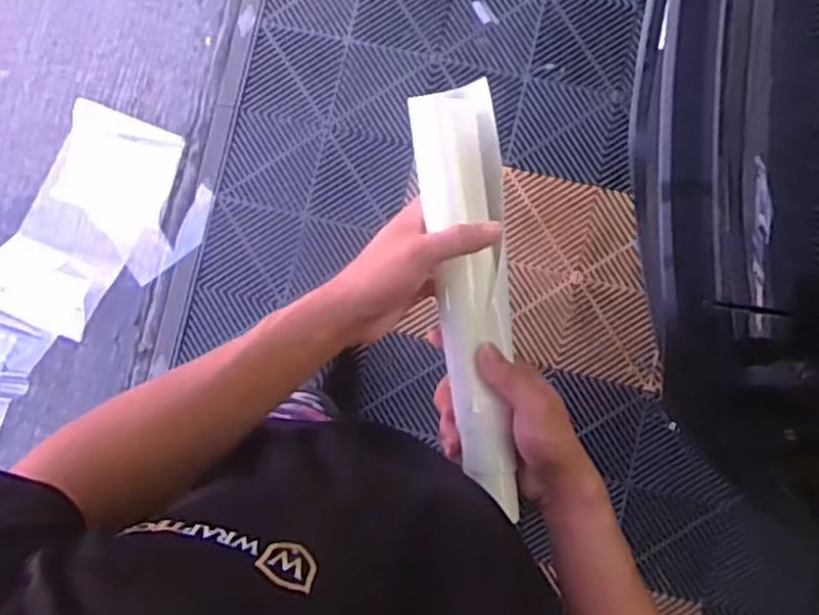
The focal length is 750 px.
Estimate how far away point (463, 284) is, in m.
0.56
